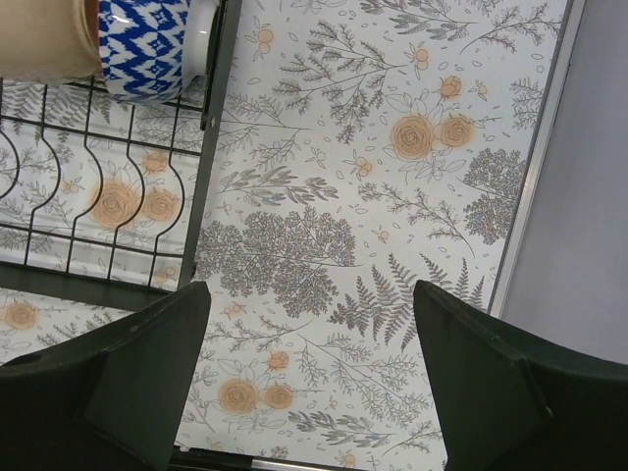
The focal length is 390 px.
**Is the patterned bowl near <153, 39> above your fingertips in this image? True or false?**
true

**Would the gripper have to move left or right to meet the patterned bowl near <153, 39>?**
left

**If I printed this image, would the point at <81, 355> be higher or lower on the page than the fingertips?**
lower

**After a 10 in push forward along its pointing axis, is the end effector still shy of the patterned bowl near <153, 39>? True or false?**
false

